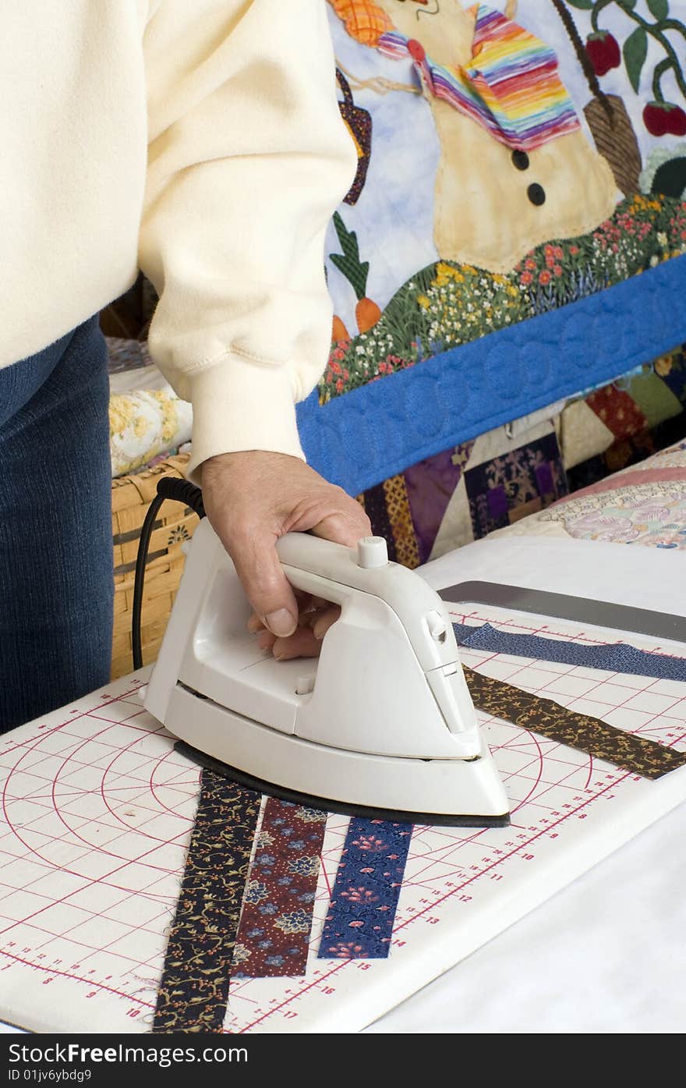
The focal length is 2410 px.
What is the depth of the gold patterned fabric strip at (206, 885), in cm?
149.1
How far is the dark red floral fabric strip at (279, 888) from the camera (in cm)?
150.5
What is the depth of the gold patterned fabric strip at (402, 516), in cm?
268.4
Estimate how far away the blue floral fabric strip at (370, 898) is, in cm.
149.6
